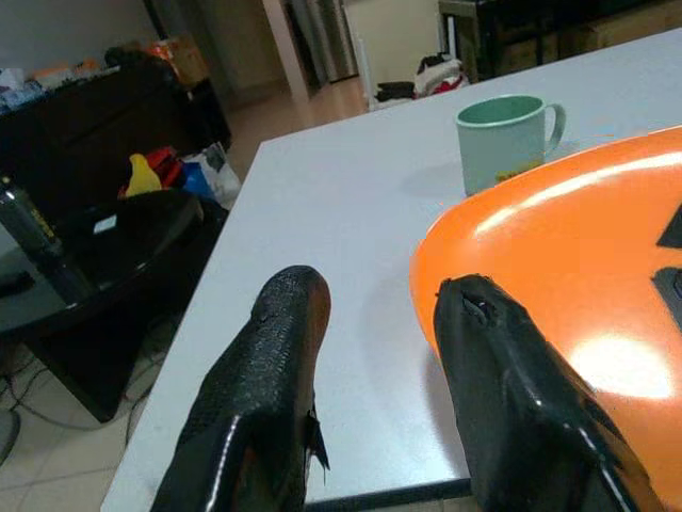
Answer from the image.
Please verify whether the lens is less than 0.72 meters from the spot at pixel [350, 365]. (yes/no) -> yes
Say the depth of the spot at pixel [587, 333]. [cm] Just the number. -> 21.0
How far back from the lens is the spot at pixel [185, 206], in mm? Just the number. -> 1298
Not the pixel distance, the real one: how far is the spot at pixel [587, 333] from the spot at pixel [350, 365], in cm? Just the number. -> 15.4
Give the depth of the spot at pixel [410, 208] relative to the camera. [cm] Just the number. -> 46.9
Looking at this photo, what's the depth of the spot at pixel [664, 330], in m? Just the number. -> 0.204
